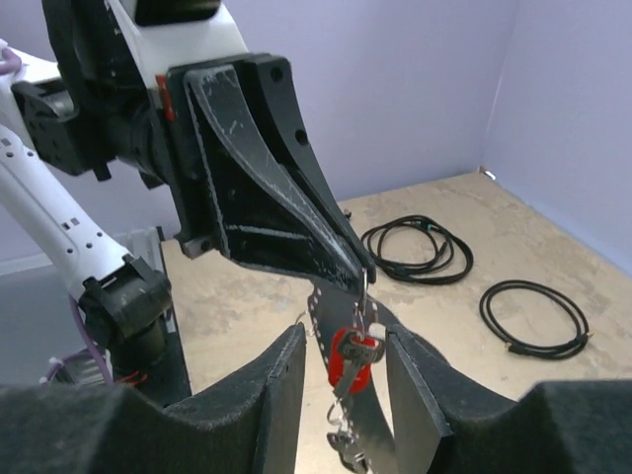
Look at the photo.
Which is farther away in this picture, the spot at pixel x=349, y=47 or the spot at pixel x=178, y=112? The spot at pixel x=349, y=47
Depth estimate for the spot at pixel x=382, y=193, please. 91.8 centimetres
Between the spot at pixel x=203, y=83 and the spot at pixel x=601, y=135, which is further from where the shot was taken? The spot at pixel x=601, y=135
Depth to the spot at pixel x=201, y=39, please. 20.9 centimetres
